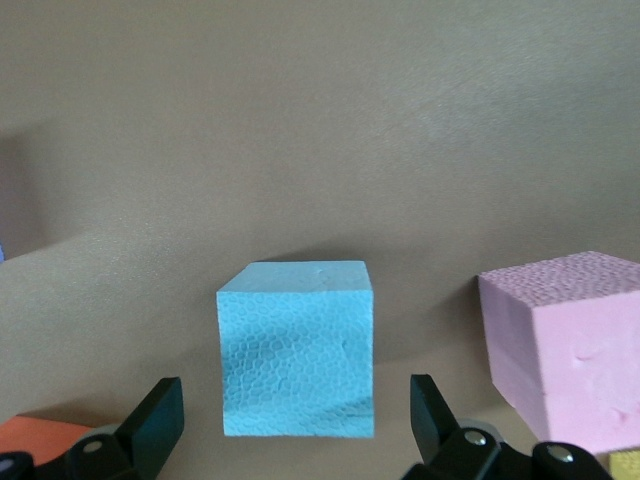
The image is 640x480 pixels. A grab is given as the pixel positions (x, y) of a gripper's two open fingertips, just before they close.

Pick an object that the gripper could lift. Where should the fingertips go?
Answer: [[214, 335], [392, 336]]

